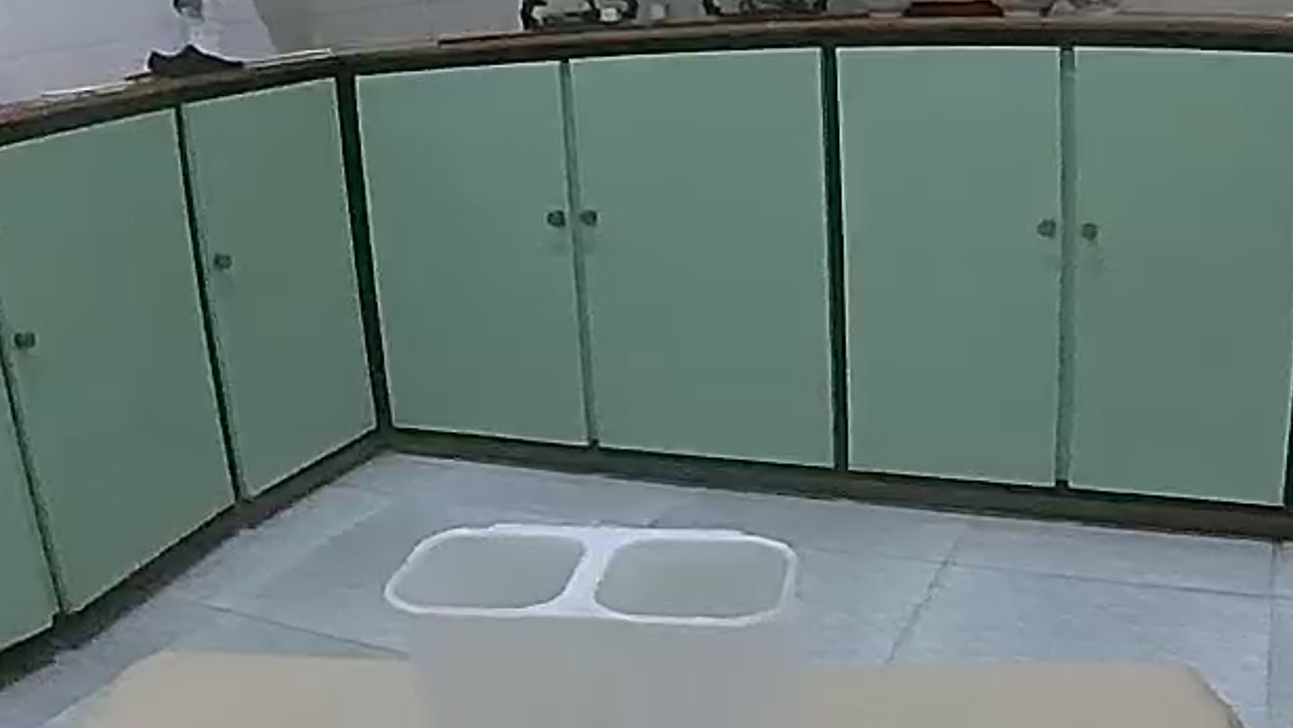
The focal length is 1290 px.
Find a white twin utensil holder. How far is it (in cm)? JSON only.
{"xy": [586, 659], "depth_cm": 45.8}
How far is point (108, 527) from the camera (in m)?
1.79
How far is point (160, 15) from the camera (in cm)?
245.1
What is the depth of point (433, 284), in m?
2.33
